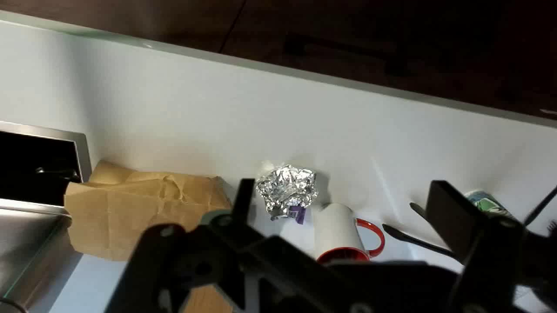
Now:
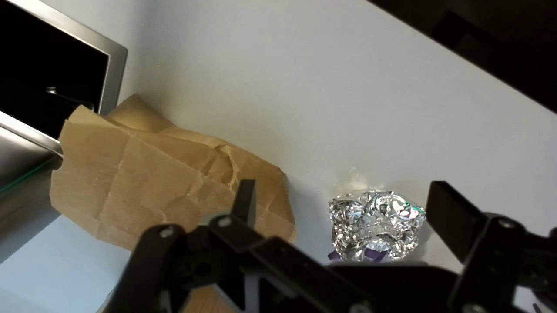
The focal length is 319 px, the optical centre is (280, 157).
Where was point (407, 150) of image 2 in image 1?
[286, 137]
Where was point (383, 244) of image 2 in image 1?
[295, 200]
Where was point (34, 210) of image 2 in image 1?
[63, 258]
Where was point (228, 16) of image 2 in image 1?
[140, 96]
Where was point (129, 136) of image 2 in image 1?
[107, 191]
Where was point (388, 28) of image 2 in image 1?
[237, 74]
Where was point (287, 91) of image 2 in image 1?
[196, 127]
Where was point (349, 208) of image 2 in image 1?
[265, 185]
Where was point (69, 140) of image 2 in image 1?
[70, 206]
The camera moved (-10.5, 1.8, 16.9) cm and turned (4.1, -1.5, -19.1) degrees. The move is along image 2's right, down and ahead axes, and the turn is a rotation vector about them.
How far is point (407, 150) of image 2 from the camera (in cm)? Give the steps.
Same point in image 1: (286, 137)
Lens distortion: small
Without the rotation = (286, 137) rotated by (-4.1, 1.5, 19.1) degrees = (297, 164)
Parallax in x = 297 - 407 = -110 px
Pixels from centre = 297 - 280 = 17 px
Depth = (focal length × move right - pixels from centre × move ahead) / parallax = (319 × (-10.5) - 17 × 16.9) / (-110) = (-3349.5 - 287.3) / (-110) = -3636.8 / (-110) = 33.1 cm
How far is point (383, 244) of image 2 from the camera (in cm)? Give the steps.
Same point in image 1: (295, 200)
Lens distortion: small
Without the rotation = (295, 200) rotated by (-4.1, 1.5, 19.1) degrees = (285, 227)
Parallax in x = 285 - 383 = -98 px
Pixels from centre = 285 - 280 = 5 px
Depth = (focal length × move right - pixels from centre × move ahead) / parallax = (319 × (-10.5) - 5 × 16.9) / (-98) = (-3349.5 - 84.5) / (-98) = -3434 / (-98) = 35.0 cm
